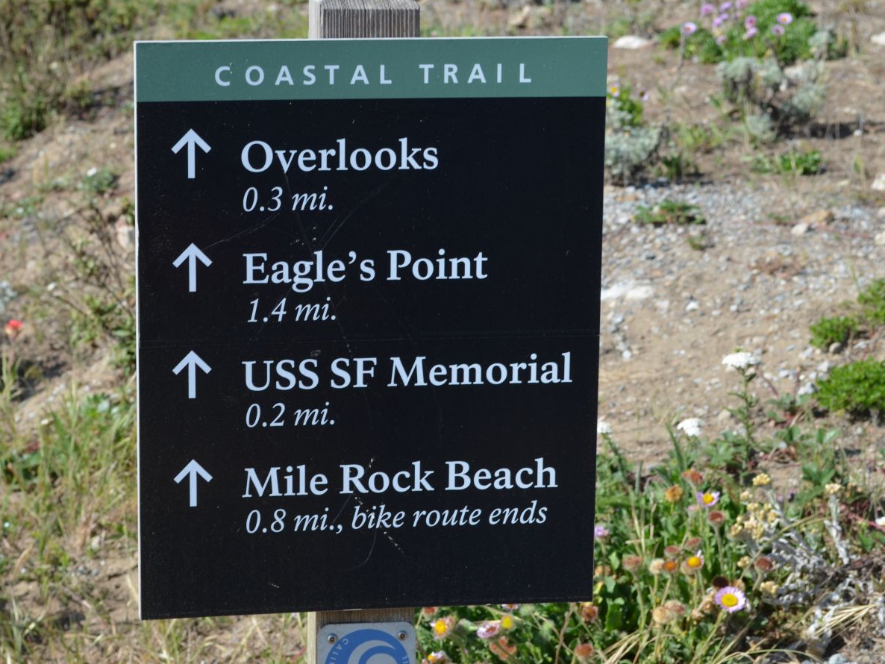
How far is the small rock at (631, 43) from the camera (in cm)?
693.9
